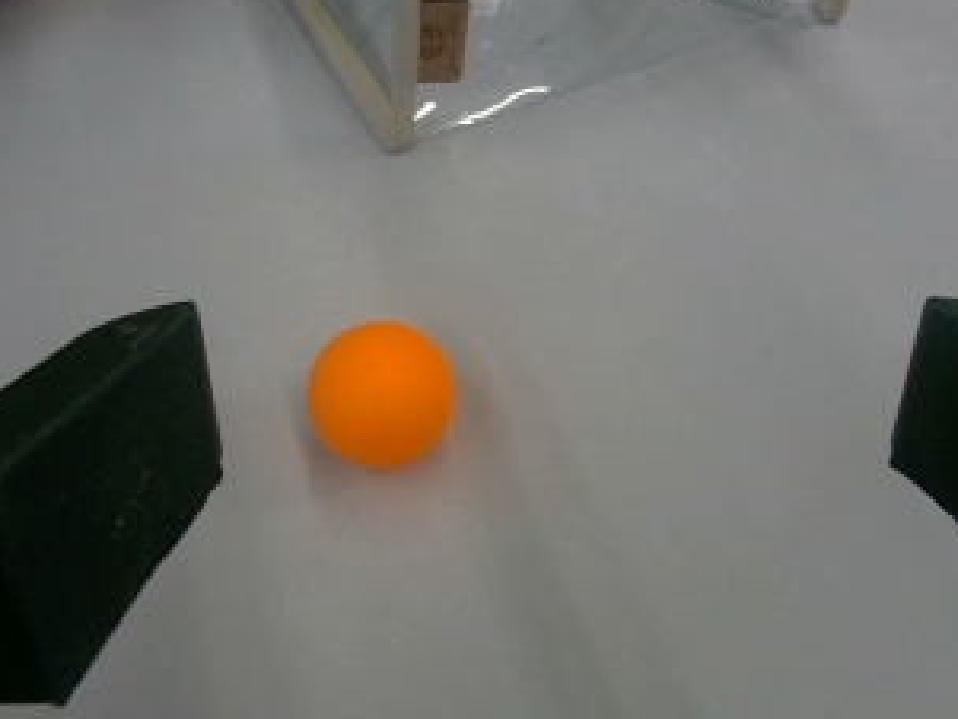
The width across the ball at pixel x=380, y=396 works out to 3.9 cm.
